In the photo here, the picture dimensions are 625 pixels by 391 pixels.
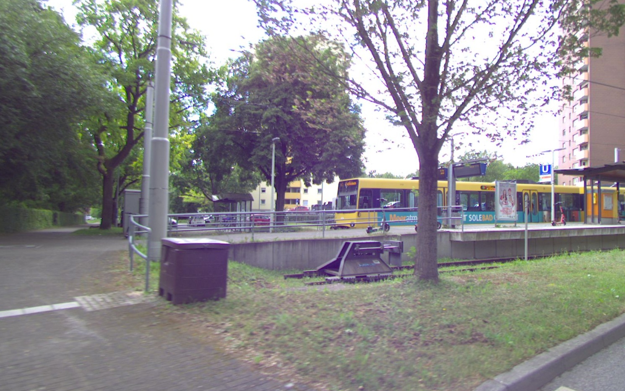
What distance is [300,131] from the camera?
27.9 meters

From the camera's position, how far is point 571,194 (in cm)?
2858

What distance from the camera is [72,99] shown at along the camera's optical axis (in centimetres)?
1698

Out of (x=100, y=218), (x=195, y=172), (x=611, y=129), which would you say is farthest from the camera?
(x=611, y=129)

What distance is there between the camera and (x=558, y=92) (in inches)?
283

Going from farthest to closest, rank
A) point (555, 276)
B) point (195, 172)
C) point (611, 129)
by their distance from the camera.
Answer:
1. point (611, 129)
2. point (195, 172)
3. point (555, 276)

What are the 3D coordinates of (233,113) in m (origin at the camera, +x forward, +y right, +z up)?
(28.49, -5.34, 5.36)

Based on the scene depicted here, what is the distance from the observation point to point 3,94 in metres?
16.8

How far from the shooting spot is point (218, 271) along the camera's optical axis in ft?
31.7

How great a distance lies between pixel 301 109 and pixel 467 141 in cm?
316

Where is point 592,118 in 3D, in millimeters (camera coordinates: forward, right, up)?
(73686, 50270, 13264)

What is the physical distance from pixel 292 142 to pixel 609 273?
22656 millimetres

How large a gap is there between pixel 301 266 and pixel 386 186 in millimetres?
9888

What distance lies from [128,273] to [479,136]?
6.68m

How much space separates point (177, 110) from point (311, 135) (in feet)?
32.9

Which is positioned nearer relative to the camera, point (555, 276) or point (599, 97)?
point (555, 276)

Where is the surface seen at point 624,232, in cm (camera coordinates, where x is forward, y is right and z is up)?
(2034, 1559, -178)

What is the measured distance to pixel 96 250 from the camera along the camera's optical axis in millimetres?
10765

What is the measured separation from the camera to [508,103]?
239 inches

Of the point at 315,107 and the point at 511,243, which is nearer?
the point at 315,107

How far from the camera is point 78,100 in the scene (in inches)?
700

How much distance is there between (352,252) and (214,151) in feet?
63.4

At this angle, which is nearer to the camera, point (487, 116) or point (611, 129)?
point (487, 116)
